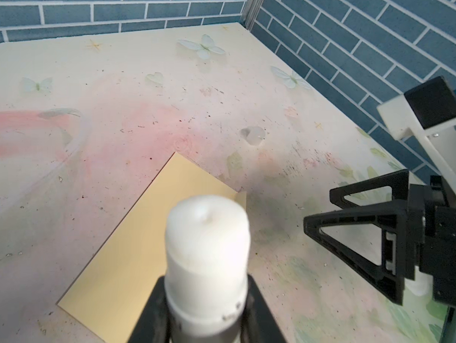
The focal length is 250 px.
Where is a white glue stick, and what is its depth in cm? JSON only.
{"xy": [209, 227], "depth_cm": 7.1}
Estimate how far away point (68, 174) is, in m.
0.322
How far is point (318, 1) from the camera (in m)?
0.645
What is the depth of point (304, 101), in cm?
60.0
